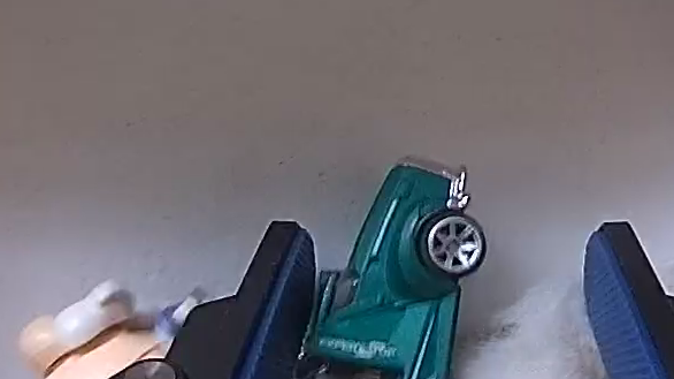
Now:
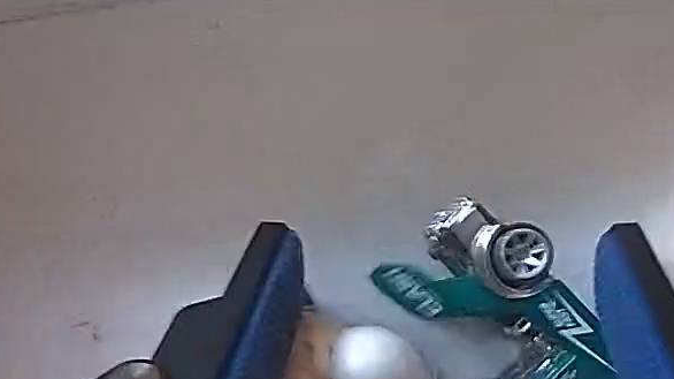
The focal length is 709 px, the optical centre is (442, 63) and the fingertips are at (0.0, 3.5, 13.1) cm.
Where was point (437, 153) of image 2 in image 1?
[325, 149]
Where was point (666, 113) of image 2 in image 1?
[565, 141]
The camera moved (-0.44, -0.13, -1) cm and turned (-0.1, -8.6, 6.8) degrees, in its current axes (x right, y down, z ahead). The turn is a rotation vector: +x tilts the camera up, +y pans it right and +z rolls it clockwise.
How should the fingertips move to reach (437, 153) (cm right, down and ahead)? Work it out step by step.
In image 1: (325, 149)
Lens distortion: too large to triangulate
Depth ≈ 14.5 cm
Right of the camera = (x − centre x) × depth ÷ focal length = (437 − 442) × 14.5 ÷ 709 = -0.1 cm
Down from the camera = (y − centre y) × depth ÷ focal length = (153 − 63) × 14.5 ÷ 709 = 1.8 cm
Offset = (right, down, depth) − fingertips = (-0.1, 1.8, 14.5) − (0.0, 3.5, 13.1) = (-0.1, -1.7, 1.4) cm
Between the fingers? no
